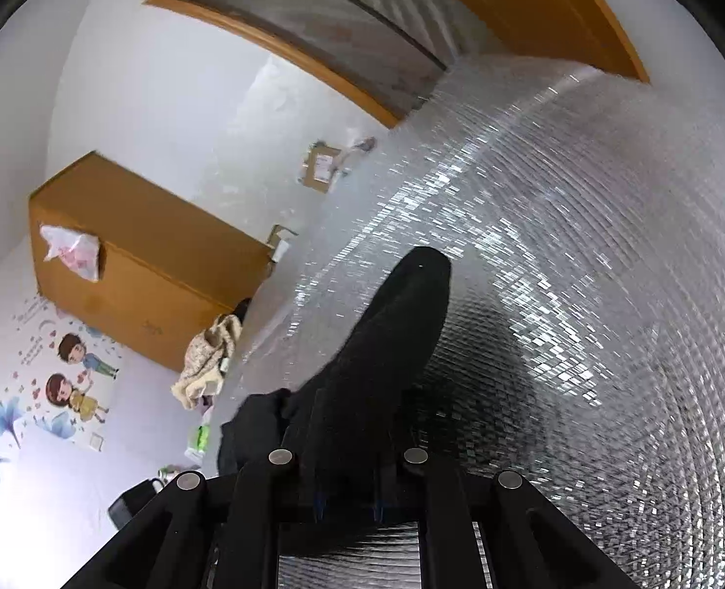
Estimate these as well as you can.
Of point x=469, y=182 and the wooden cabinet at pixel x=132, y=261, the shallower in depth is point x=469, y=182.
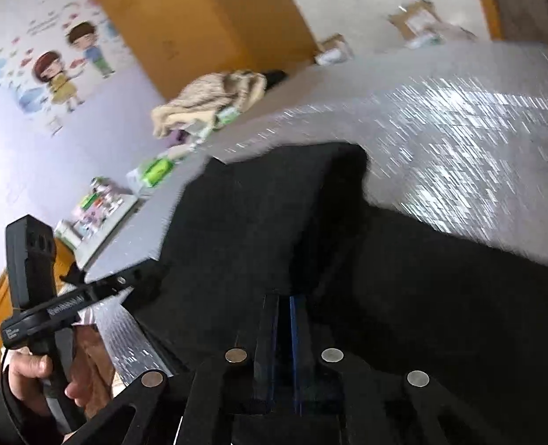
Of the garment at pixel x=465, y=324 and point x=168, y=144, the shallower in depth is the garment at pixel x=465, y=324.
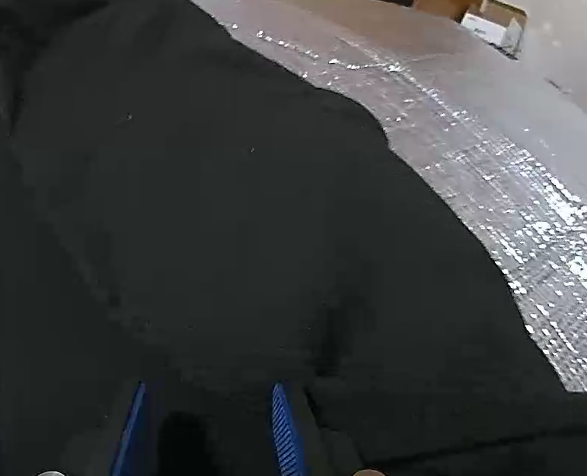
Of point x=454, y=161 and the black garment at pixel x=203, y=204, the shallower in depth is the black garment at pixel x=203, y=204.
